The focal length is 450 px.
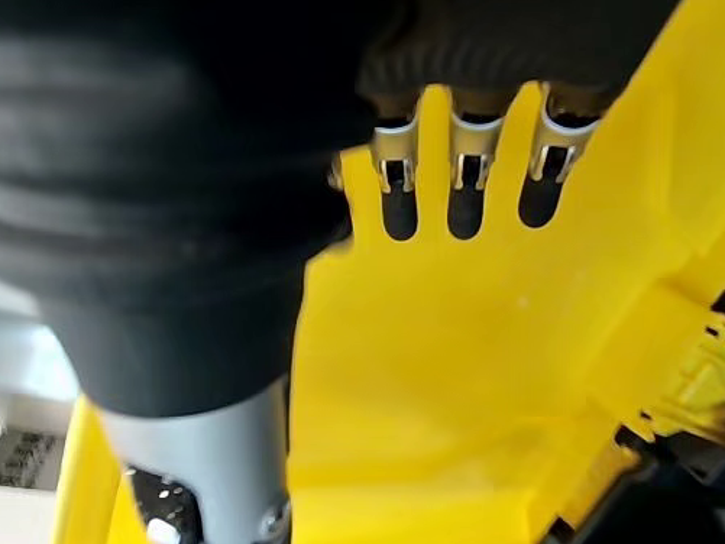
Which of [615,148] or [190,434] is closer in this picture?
[190,434]

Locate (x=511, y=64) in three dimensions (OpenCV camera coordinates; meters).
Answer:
(0.022, -0.030, 0.070)

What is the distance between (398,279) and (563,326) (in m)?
0.118

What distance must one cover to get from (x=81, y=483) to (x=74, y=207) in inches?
5.94

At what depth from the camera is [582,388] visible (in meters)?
0.288

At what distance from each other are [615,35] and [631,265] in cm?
24.3

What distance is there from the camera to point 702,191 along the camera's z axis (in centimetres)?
26.7

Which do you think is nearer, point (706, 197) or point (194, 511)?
point (194, 511)

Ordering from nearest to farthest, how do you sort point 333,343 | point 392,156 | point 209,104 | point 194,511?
point 209,104, point 194,511, point 392,156, point 333,343

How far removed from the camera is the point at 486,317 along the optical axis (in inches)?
9.80

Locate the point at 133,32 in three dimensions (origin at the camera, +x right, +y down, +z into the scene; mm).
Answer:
(-20, -21, 43)

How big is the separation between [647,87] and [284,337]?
9.75 inches

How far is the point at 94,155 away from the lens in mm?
48

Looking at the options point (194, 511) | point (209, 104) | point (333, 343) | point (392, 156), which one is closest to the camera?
point (209, 104)

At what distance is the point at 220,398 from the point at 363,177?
143mm

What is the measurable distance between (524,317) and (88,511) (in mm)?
224

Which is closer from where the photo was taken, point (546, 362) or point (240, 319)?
point (240, 319)

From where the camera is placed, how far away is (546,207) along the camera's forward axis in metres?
0.165

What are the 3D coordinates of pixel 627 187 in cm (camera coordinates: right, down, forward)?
(14.5, -4.6, 25.2)

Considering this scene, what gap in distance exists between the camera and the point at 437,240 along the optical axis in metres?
0.219

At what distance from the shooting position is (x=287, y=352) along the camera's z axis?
7.1cm

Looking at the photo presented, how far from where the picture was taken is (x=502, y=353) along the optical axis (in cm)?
26.0

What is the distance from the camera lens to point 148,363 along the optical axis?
61 millimetres
